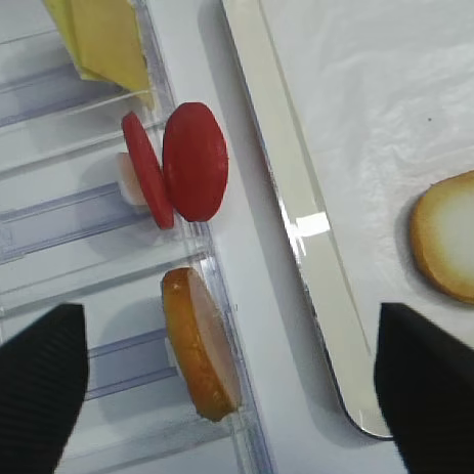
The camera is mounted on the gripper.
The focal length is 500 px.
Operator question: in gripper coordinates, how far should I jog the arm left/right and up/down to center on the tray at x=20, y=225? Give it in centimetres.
left: 16.3 centimetres and down: 7.7 centimetres
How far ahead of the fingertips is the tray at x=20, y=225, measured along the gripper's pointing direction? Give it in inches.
10.6 inches
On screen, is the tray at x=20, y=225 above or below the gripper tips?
above
